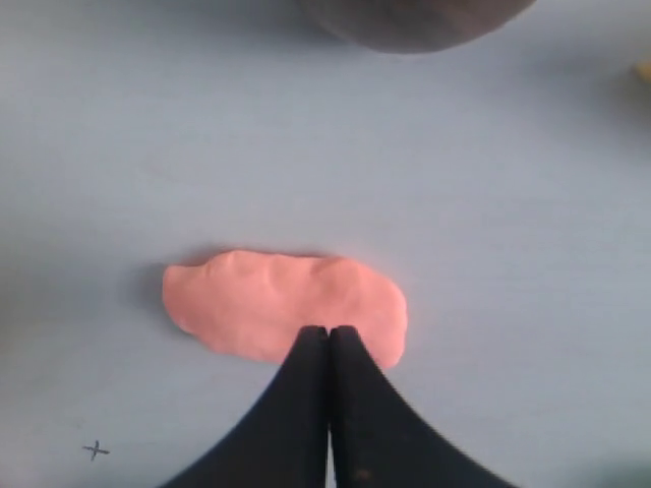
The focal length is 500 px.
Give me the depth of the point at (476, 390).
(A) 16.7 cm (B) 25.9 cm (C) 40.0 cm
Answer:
A
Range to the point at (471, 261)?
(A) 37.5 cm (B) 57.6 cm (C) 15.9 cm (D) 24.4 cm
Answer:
C
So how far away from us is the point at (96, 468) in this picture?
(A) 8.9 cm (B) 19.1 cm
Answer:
B
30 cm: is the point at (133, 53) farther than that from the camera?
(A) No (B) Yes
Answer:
A
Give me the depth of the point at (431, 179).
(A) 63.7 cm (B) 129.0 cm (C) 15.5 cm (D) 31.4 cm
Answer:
C
